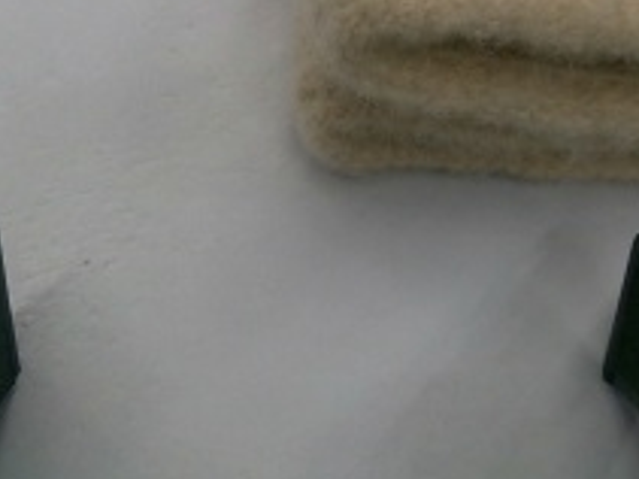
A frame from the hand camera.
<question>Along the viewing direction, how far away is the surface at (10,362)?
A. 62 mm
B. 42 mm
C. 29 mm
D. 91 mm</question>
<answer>D. 91 mm</answer>
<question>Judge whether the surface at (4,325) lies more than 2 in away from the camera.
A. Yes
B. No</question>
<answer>A. Yes</answer>
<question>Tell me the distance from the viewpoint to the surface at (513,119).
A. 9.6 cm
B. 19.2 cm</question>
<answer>A. 9.6 cm</answer>
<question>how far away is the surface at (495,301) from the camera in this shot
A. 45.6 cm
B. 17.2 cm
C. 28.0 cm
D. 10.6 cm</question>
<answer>D. 10.6 cm</answer>
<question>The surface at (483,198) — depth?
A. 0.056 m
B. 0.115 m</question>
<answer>B. 0.115 m</answer>
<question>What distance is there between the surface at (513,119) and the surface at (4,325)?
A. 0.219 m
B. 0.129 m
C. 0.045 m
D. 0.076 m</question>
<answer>D. 0.076 m</answer>
